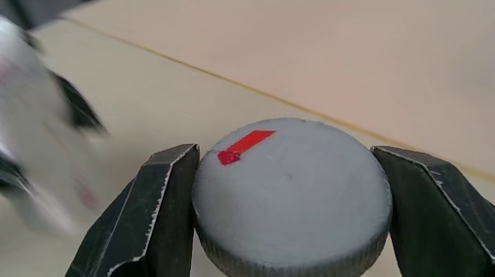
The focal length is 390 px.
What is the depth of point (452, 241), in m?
0.064
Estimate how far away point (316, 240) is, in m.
0.076
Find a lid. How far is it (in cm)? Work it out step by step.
Position in the image: (290, 198)
Endpoints: (194, 207), (392, 207)
Apparent span = 392 - 194 = 198 px
Real span: about 4.3 cm
Distance from the camera = focal length * real span / apparent span = 390 * 4.3 / 198 = 8.5 cm
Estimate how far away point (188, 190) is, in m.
0.088
